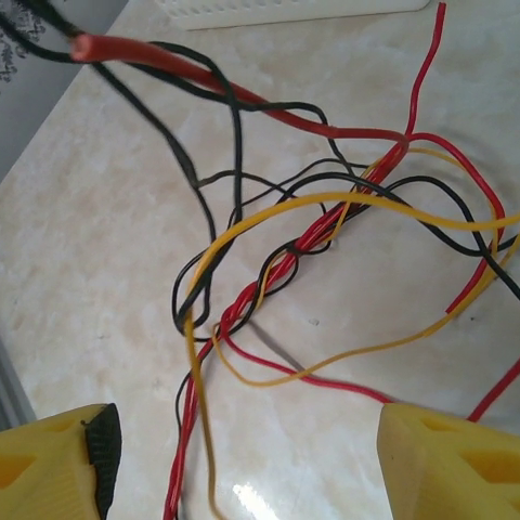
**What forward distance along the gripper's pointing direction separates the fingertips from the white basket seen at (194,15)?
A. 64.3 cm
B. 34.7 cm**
B

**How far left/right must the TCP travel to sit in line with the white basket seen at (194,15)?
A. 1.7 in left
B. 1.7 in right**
A

